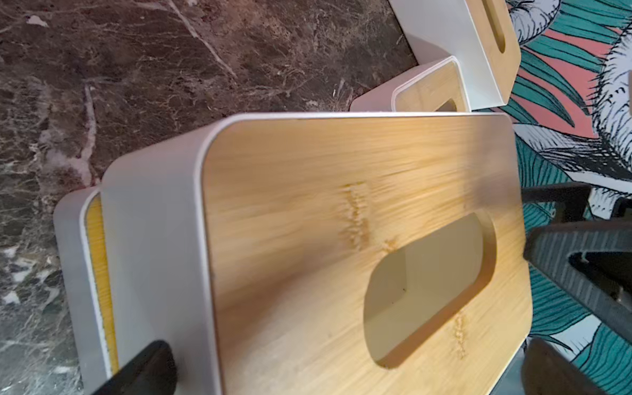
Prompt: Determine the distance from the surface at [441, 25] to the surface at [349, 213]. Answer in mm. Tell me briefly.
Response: The real-world distance between the surface at [441, 25] and the surface at [349, 213] is approximately 396 mm.

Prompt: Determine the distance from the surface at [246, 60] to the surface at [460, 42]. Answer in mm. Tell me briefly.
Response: The real-world distance between the surface at [246, 60] and the surface at [460, 42] is approximately 281 mm.

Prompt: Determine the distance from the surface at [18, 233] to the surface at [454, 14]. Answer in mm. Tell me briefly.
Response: The real-world distance between the surface at [18, 233] and the surface at [454, 14] is approximately 442 mm.

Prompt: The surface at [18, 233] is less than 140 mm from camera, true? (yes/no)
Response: no

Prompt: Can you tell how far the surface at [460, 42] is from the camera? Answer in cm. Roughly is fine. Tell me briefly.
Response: The depth of the surface at [460, 42] is 42 cm.

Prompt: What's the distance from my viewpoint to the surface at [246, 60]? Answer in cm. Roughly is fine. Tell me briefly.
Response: The range from the camera to the surface at [246, 60] is 30 cm.

